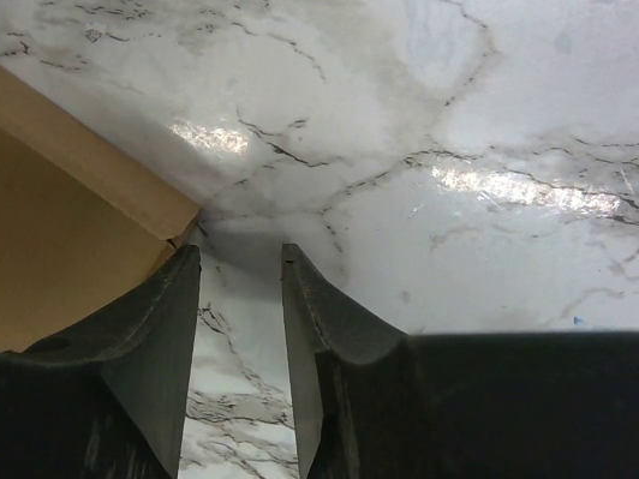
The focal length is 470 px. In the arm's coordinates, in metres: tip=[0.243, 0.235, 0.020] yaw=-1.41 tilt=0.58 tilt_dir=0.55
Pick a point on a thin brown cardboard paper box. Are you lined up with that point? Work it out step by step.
Thin brown cardboard paper box: at (16, 221)
Spot straight below the gripper: (244, 247)
Error right in the picture: about -0.078 m
Error up in the picture: about 0.006 m
Picture right, in the arm's axes = (cos(yaw), sin(yaw)) = (cos(-1.41), sin(-1.41)) = (0.160, -0.987)
Picture up, in the arm's axes = (-sin(yaw), cos(yaw)) = (0.987, 0.160)
Move = error right * picture right + error up * picture up = -0.078 * (0.160, -0.987) + 0.006 * (0.987, 0.160) = (-0.007, 0.078) m
Target = tip + move = (0.243, 0.235) + (-0.007, 0.078) = (0.236, 0.313) m
Distance to move = sqrt((-0.007)^2 + 0.078^2) = 0.078 m
Lined up (within 0.02 m)? 0.078 >= 0.02, so no
